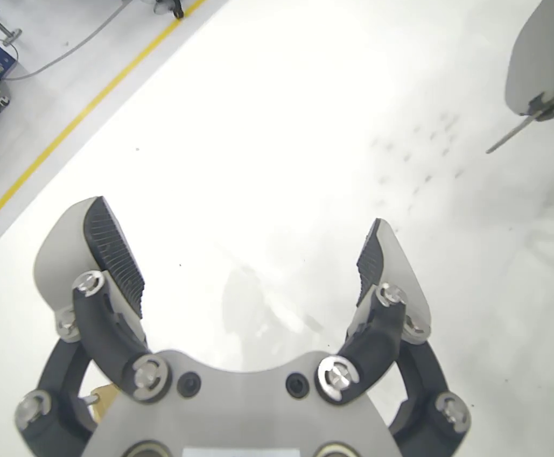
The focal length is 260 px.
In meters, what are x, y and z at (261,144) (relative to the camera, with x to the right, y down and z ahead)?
(-0.016, -0.087, 0.261)

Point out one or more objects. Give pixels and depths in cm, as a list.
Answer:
- small metal key (509,137): 21.1 cm

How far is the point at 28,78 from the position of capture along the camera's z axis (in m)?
1.96

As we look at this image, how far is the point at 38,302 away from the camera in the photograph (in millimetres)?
247

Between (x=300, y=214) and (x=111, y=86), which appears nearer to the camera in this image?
(x=300, y=214)

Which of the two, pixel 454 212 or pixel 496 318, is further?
pixel 454 212

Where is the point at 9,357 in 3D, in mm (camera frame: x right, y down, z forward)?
(-277, 137, 231)

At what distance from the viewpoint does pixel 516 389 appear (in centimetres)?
17.1

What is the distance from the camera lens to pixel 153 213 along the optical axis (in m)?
0.26

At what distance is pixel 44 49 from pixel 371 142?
139.29 inches

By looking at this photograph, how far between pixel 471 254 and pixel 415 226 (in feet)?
0.14

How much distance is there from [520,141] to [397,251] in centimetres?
20.3

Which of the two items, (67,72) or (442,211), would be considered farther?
(67,72)

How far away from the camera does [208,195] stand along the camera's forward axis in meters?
0.25

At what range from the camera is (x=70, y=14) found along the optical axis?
2.28m

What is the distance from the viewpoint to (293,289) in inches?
8.32

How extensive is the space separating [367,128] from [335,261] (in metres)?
0.13

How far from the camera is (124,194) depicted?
0.27 meters
